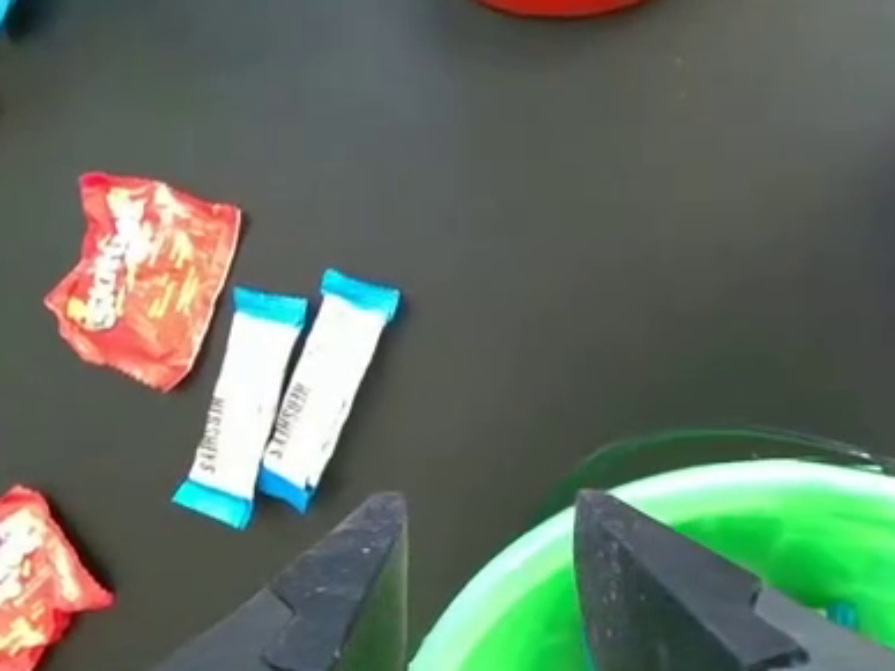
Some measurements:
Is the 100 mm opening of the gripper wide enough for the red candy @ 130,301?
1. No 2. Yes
2
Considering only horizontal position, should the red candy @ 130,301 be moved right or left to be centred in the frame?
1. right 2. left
1
